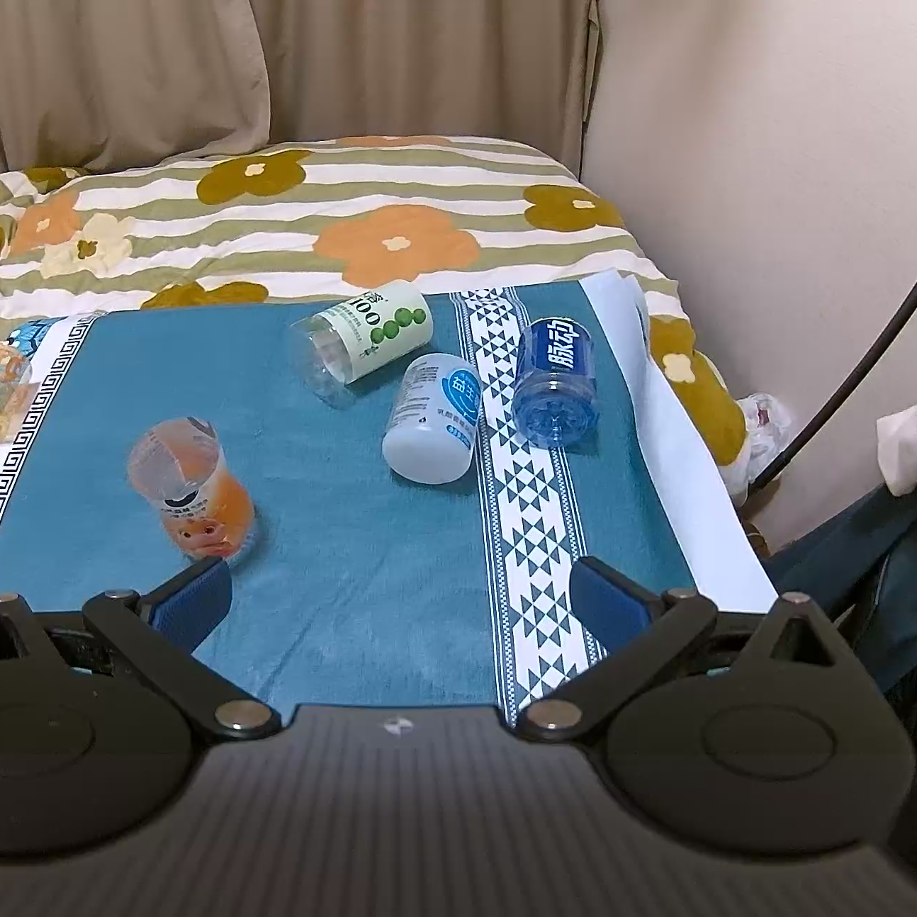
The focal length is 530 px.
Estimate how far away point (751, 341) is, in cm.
76.8
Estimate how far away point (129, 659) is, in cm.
6.6
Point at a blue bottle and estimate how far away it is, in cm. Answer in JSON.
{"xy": [555, 385], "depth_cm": 35.7}
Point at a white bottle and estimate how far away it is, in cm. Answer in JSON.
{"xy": [429, 439], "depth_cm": 33.4}
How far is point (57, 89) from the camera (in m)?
1.04
